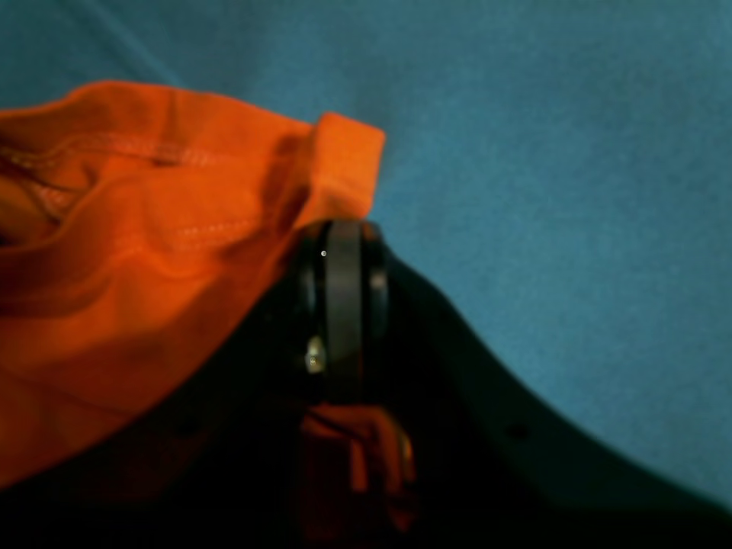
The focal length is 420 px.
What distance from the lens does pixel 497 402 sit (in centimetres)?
6.3

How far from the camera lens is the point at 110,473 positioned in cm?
4.9

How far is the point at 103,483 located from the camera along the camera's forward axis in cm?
4.8

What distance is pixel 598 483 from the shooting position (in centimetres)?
5.1

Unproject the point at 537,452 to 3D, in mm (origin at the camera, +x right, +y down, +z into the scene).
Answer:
(22, 23, 54)

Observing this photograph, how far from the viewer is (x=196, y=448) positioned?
0.177 feet

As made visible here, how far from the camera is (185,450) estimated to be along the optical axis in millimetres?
54

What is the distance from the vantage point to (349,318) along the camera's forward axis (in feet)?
0.301

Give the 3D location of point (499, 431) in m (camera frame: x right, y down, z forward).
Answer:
(0.018, 0.021, 0.058)

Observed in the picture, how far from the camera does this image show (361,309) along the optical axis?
9.2cm

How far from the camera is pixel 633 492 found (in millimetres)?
49

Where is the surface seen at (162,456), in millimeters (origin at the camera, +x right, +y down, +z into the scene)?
(-26, 23, 52)
